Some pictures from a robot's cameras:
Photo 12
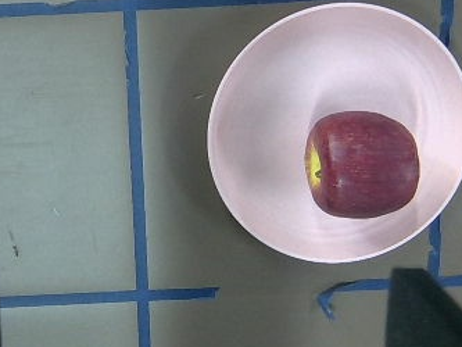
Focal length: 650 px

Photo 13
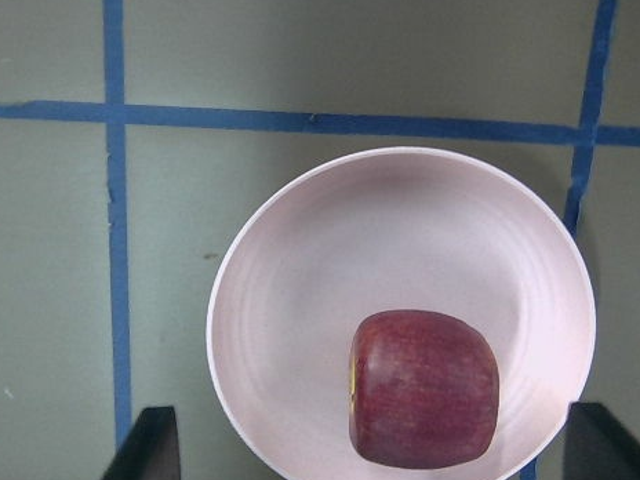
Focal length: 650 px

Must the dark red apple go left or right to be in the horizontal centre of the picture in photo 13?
left
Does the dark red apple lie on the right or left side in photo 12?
right
